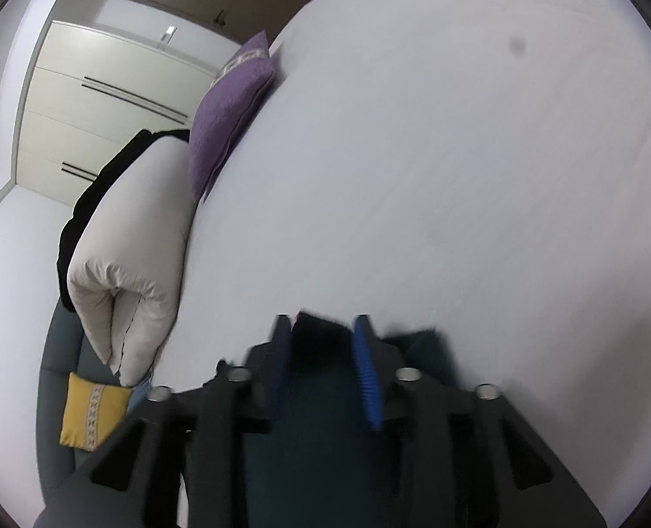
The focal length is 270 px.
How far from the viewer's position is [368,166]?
20.2cm

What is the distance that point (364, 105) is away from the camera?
22.7 centimetres

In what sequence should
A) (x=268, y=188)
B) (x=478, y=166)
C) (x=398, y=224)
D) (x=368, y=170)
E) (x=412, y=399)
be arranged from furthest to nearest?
(x=268, y=188)
(x=368, y=170)
(x=398, y=224)
(x=478, y=166)
(x=412, y=399)

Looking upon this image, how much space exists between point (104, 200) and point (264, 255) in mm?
680

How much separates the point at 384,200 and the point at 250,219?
0.24 metres

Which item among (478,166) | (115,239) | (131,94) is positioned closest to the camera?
(478,166)

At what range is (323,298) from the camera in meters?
0.21

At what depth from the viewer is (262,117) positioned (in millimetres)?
485

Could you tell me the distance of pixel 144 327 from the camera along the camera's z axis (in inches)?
24.79

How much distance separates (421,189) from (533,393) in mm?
133

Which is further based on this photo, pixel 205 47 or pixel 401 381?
pixel 205 47

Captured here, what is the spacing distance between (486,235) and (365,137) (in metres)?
0.14

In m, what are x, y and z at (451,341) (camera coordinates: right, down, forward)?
(0.063, 0.039, 0.121)

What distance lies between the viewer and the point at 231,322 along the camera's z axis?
33.7 centimetres

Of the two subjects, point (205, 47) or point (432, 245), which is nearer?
point (432, 245)

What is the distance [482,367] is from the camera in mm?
104

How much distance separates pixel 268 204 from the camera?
1.100 ft

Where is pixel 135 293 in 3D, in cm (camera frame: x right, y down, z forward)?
(-53.7, 8.6, 62.4)

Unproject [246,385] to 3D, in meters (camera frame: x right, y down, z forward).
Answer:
(-0.025, 0.038, 0.076)

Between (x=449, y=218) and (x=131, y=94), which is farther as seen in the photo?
(x=131, y=94)

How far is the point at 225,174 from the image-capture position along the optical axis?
22.81 inches

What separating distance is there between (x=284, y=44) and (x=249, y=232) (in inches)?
26.64

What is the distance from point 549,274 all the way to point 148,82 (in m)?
2.65
